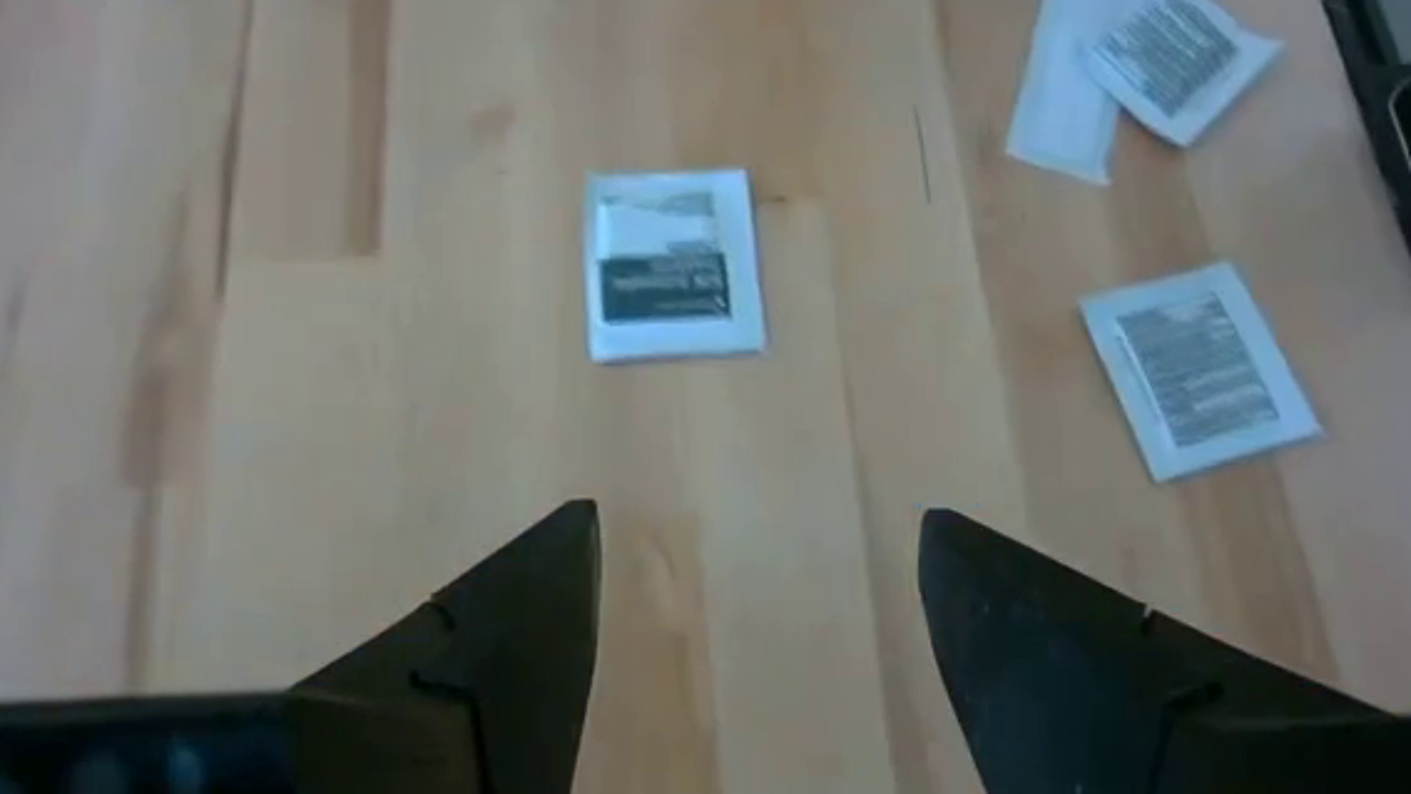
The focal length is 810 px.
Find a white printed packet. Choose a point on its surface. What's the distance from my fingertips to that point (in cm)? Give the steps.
Where the fingertips would meet: at (771, 541), depth: about 11.0 cm
White printed packet: at (1213, 397), depth: about 23.2 cm
Ahead = object depth - fingertip depth = 23.2 - 11.0 = 12.2 cm
Right of the fingertips: about 14.0 cm
Down from the fingertips: about -2.0 cm
Distance = sqrt(ahead^2 + right^2 + down^2) = sqrt(12.2^2 + 14.0^2 + (-2.0)^2) = 18.7 cm
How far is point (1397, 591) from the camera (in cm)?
22.0
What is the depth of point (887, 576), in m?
0.214
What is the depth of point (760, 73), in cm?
25.7
